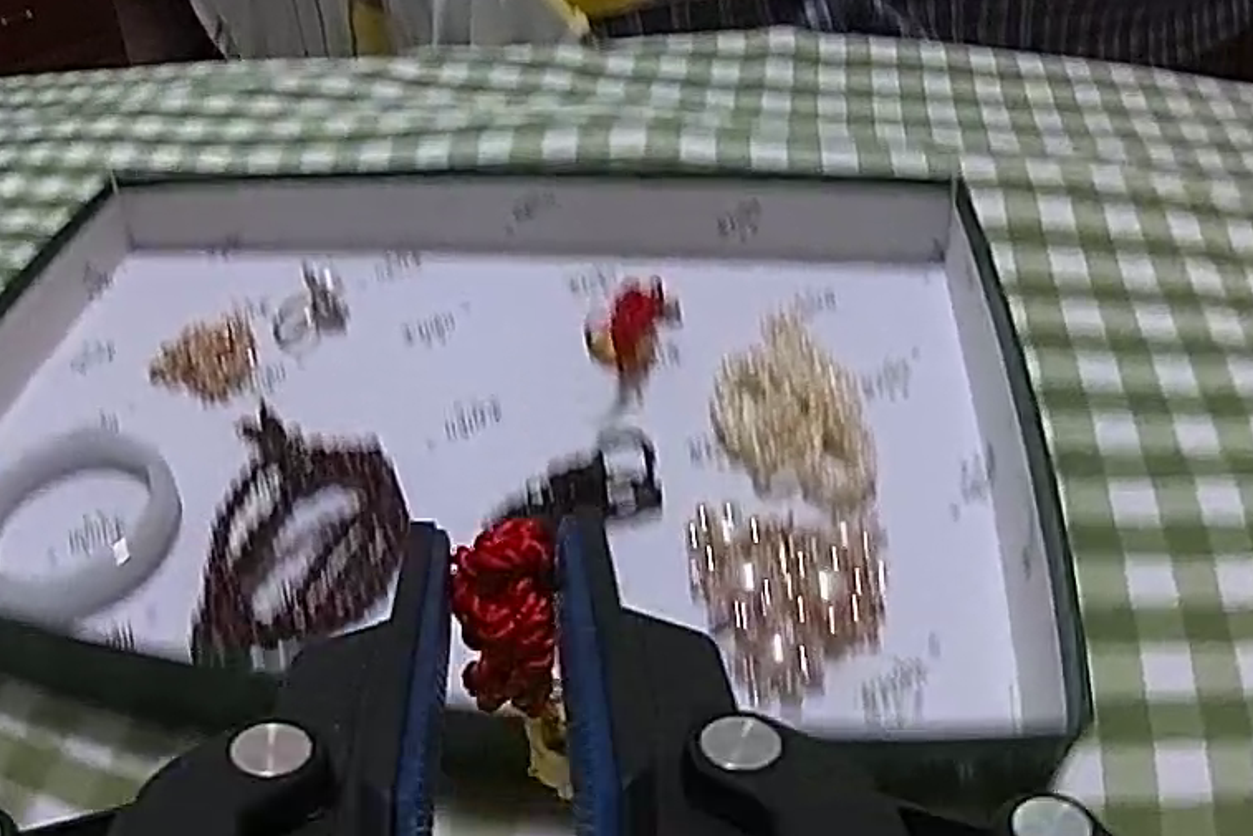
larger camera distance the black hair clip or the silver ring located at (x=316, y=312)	The silver ring
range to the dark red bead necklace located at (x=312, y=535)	10.6 inches
